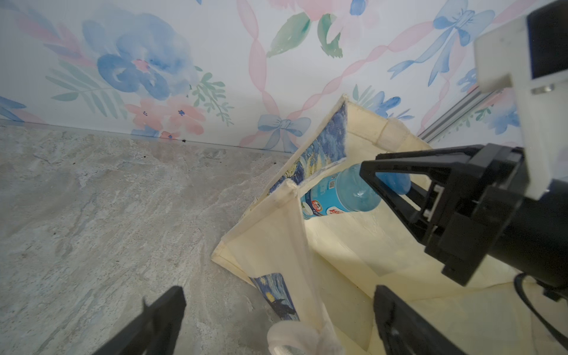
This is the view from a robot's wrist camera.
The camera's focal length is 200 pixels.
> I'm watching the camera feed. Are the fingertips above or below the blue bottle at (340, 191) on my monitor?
below
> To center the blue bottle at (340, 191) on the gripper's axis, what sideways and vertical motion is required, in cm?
right: 6.8 cm and down: 2.3 cm
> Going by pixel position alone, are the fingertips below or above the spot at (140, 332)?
above
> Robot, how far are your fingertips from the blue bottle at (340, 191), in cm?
15.0 cm
